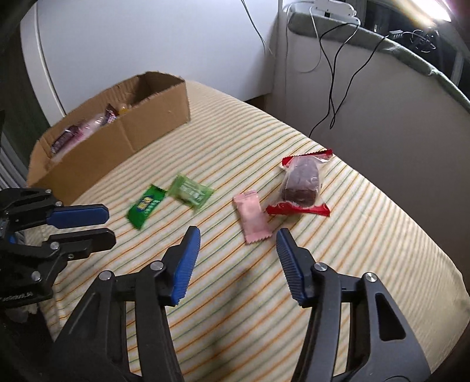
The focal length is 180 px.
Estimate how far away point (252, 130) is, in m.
0.231
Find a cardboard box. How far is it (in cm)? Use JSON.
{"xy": [123, 129], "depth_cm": 17.4}
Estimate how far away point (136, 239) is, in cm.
14.3
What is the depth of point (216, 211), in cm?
16.2
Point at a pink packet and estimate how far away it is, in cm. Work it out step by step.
Pixel: (252, 216)
Opposite edges: (239, 220), (264, 212)
Size in the image = √((264 − 239)² + (220 − 212)²) = 26 px
Real size ≈ 2.3 cm
Distance = focal length × real size ÷ size in the image = 180 × 2.3 ÷ 26 = 15.9 cm
